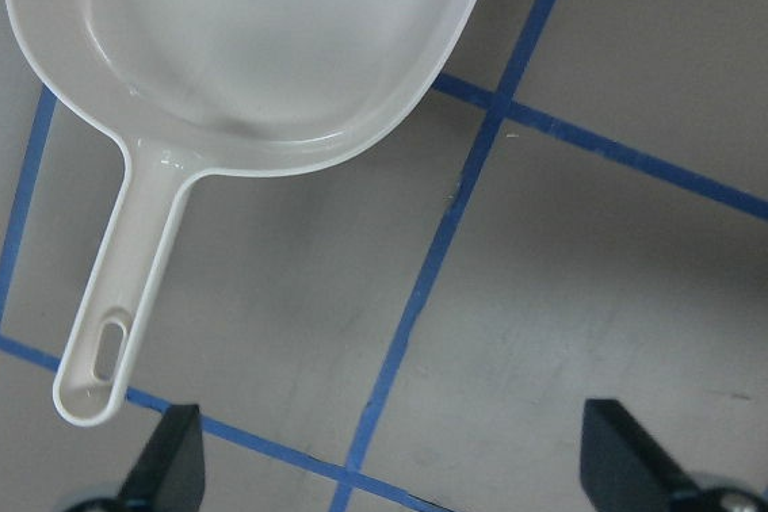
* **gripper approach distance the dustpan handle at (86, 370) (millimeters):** 133
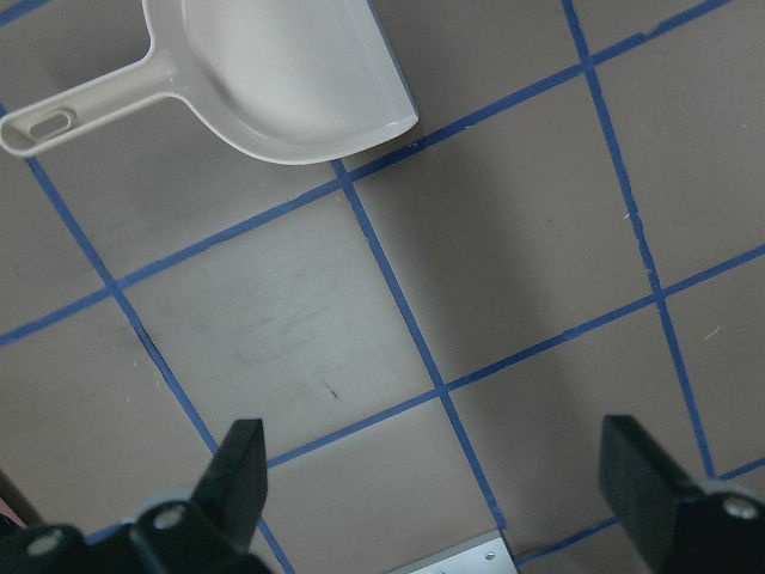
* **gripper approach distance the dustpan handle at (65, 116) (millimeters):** 276
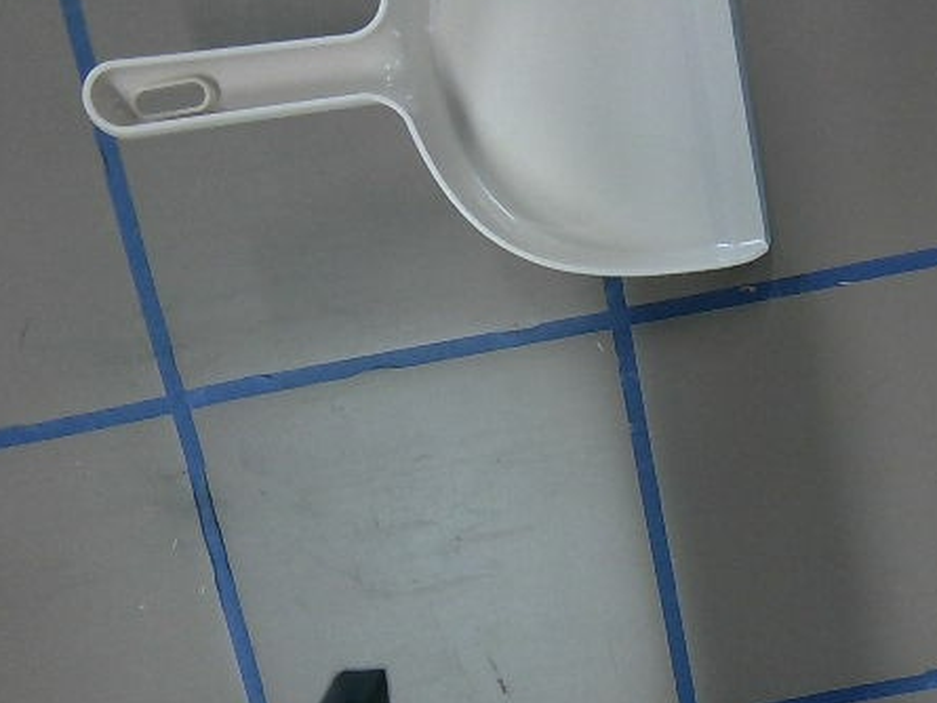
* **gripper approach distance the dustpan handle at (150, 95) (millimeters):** 287
